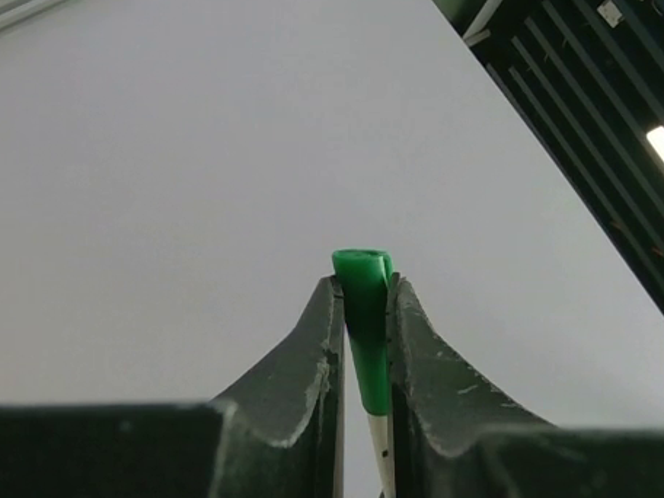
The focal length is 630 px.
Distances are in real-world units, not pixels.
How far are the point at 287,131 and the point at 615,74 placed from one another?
1991 mm

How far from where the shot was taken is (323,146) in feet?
2.684

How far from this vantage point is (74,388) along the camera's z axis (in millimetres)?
740

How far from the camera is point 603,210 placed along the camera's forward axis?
2837 mm

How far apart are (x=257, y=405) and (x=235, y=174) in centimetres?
73.6

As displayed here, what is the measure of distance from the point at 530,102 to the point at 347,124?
2270 mm

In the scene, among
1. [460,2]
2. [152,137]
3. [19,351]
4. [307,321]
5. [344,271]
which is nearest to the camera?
[307,321]

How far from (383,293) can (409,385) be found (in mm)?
52

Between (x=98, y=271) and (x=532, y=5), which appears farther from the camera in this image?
(x=532, y=5)

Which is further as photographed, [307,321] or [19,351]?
[19,351]

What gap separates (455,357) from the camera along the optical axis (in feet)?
0.337

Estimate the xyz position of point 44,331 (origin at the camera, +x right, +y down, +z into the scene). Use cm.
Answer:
(-33.0, 9.4, 74.7)

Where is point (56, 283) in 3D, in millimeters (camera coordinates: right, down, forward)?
(-323, 39, 758)

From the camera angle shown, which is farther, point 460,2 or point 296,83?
point 460,2

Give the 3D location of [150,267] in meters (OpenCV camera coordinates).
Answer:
(-0.217, 0.021, 0.771)

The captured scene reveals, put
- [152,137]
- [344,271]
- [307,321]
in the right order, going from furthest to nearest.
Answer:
[152,137]
[344,271]
[307,321]

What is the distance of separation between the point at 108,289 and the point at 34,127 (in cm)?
22.4

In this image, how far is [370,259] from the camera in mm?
143

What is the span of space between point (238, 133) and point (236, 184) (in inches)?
2.69

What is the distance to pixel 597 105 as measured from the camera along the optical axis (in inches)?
98.35

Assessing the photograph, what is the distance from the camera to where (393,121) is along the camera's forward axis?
0.834 metres

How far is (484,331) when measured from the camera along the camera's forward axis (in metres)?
0.797

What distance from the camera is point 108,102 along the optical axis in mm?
801
